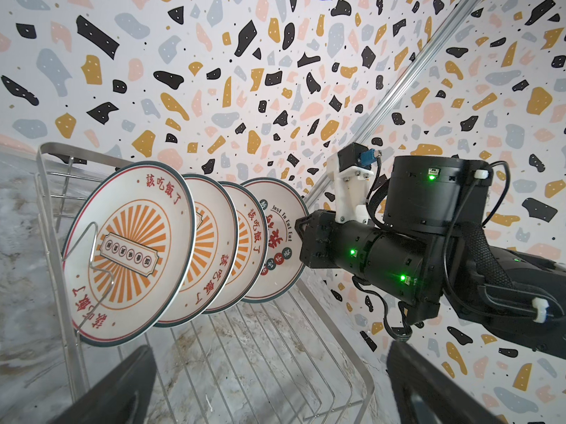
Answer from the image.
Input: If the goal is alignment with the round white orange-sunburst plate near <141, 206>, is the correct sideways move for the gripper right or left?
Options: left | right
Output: left
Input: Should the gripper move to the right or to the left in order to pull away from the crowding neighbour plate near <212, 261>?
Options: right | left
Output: right
